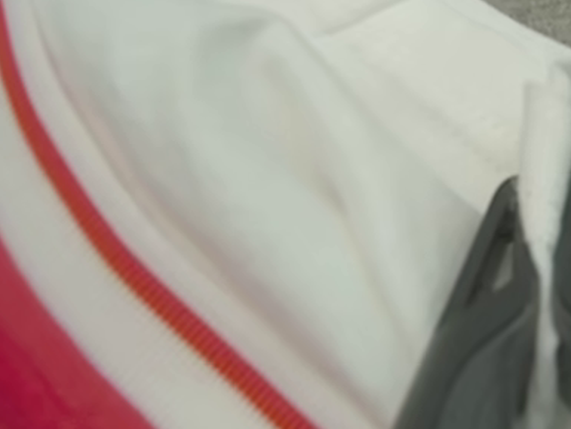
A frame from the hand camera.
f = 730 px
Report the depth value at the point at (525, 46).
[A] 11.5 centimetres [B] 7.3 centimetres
A
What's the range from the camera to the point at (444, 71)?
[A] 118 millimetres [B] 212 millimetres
A
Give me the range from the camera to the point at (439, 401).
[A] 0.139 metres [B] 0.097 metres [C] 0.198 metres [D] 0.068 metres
D
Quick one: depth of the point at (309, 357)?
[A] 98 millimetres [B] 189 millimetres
A
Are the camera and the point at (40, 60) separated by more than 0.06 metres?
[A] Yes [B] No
A
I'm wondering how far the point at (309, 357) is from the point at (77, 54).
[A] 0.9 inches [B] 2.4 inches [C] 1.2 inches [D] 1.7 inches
B
